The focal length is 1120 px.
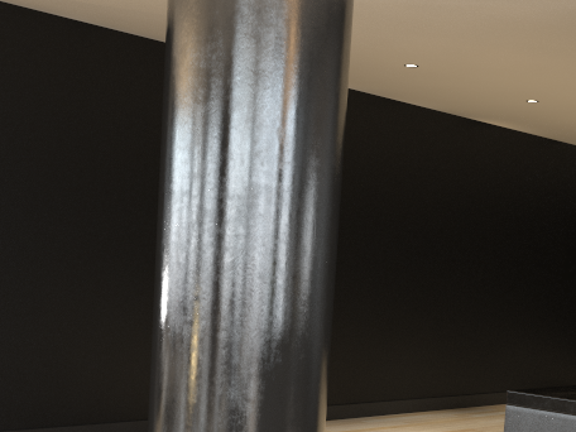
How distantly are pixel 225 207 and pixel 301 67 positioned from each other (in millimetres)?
458

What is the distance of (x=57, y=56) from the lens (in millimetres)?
7352

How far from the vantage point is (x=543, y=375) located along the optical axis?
11.8 meters

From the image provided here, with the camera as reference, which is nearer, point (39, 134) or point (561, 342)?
point (39, 134)

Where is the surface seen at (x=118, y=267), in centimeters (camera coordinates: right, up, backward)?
(-115, -35, -769)

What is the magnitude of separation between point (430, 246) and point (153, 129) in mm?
3312

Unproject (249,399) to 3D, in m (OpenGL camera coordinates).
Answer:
(-0.11, -0.54, -3.25)

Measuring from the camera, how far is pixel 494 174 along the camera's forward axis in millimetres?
10928

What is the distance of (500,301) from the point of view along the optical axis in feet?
36.4

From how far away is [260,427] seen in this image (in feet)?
10.7

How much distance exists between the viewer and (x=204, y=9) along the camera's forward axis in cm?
335

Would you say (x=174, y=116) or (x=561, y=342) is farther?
(x=561, y=342)

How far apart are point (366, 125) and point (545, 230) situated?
10.0 ft

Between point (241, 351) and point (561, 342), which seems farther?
point (561, 342)

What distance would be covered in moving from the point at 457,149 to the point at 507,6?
14.3ft

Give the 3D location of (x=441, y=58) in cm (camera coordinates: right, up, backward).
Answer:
(104, 105, -778)

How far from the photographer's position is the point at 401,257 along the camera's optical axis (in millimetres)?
9920

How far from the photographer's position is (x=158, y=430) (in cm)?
342

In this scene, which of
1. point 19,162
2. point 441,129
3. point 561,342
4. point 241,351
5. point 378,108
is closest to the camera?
point 241,351

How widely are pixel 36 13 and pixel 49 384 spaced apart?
2313mm

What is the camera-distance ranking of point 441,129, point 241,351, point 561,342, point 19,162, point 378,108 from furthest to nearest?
point 561,342 > point 441,129 > point 378,108 > point 19,162 > point 241,351

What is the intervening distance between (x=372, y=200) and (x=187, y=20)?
248 inches

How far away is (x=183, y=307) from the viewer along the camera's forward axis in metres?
3.33
